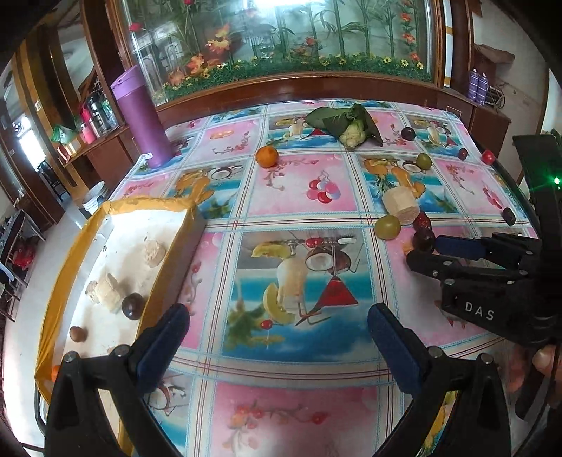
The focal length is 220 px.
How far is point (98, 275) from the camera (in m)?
0.218
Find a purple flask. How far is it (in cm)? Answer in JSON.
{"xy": [129, 88], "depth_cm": 23.5}
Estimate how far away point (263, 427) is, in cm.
11.3
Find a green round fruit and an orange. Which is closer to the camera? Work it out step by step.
Green round fruit: pixel (387, 227), depth ≈ 18.1 cm
Orange: pixel (266, 156), depth ≈ 27.8 cm
Compare the depths: 18.1 < 27.8
Answer: green round fruit
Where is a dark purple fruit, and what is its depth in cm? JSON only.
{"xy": [408, 134], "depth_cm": 29.7}
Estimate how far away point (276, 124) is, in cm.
37.5
